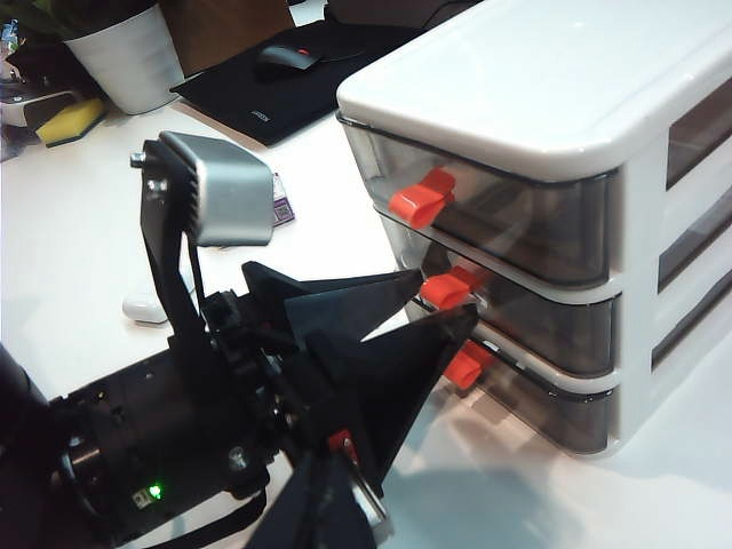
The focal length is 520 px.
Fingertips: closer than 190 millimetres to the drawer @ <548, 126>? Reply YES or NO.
YES

